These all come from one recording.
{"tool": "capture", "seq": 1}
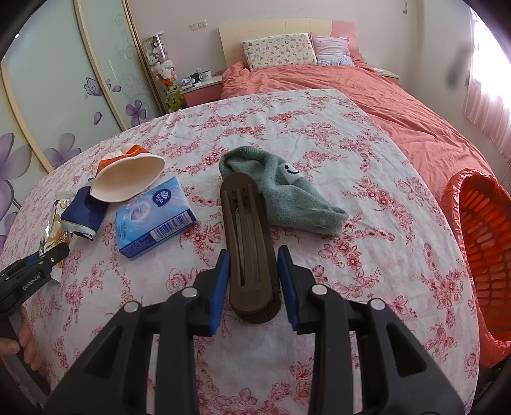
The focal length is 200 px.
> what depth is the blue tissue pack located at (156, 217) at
14.4 centimetres.
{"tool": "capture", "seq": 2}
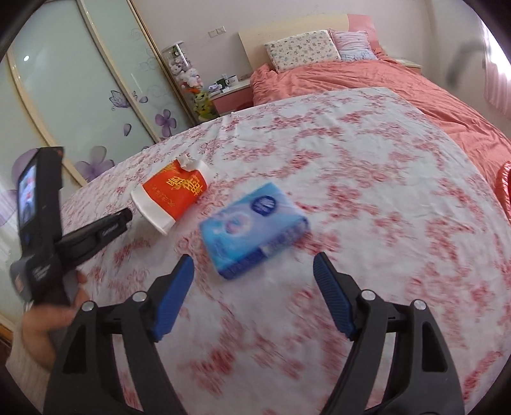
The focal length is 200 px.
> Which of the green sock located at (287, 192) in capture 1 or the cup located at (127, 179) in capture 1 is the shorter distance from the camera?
The green sock.
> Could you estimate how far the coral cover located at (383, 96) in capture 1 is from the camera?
91.7 centimetres.
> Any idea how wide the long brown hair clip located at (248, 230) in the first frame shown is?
2.8 centimetres.
